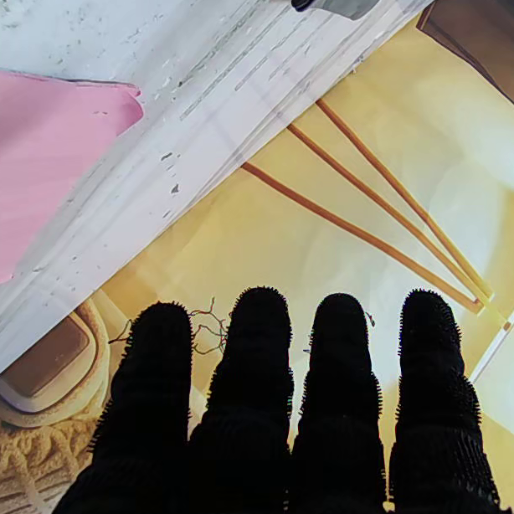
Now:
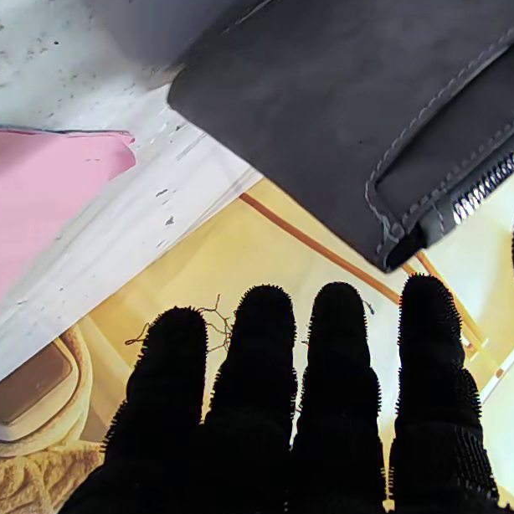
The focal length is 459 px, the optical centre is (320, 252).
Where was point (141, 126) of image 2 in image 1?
[146, 79]
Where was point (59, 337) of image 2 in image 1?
[73, 311]
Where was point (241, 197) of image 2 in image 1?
[243, 166]
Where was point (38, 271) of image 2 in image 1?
[52, 236]
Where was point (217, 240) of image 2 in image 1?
[222, 210]
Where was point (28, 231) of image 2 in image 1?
[42, 190]
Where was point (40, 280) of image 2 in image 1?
[55, 246]
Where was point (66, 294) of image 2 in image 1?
[79, 263]
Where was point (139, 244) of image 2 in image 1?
[146, 212]
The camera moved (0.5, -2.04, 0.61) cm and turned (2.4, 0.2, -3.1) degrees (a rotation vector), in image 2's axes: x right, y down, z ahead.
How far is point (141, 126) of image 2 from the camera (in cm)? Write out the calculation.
In image 1: (146, 79)
Lens distortion: small
Corrected for the turn = (146, 79) rotated by (-2.4, -0.2, 3.1) degrees = (156, 91)
Shift in y = 91 − 126 = -35 px
Pixels from centre = 91 − 252 = -161 px
Depth = (focal length × move down − pixels from centre × move ahead) / shift = (459 × (-2.04) − (-161) × 0.61) / (-35) = (-936.36 − (-98.21)) / (-35) = -838.15 / (-35) = 23.9 cm
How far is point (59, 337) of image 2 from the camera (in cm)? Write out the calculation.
In image 1: (73, 311)
Lens distortion: small
Corrected for the turn = (73, 311) rotated by (-2.4, -0.2, 3.1) degrees = (66, 317)
Shift in y = 317 − 337 = -20 px
Pixels from centre = 317 − 252 = 65 px
Depth = (focal length × move down − pixels from centre × move ahead) / shift = (459 × (-2.04) − 65 × 0.61) / (-20) = (-936.36 − 39.65) / (-20) = -976.01 / (-20) = 48.8 cm
